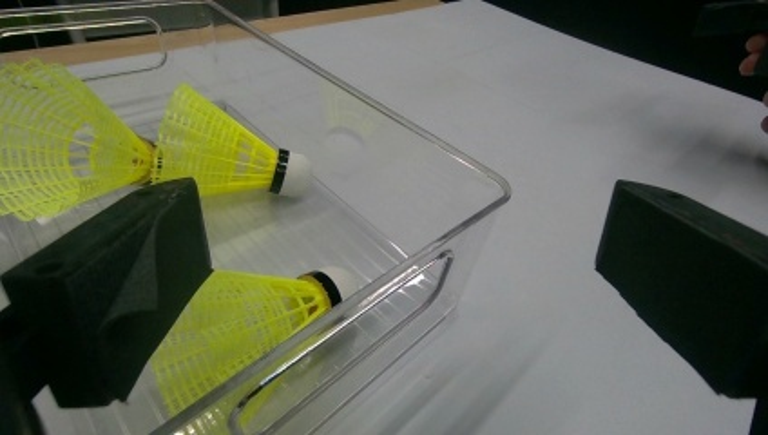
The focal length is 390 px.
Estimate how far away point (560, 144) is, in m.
0.347
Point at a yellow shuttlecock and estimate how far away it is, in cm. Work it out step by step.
Position in the image: (75, 156)
Edges: (76, 78), (76, 203)
Apparent span = 203 - 78 = 125 px
Actual span ~ 5.9 cm
Distance from the camera = focal length * actual span / apparent span = 390 * 5.9 / 125 = 18.4 cm
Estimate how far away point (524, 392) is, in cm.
17.4
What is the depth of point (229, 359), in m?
0.144
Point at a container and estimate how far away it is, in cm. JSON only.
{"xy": [390, 220], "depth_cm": 22.5}
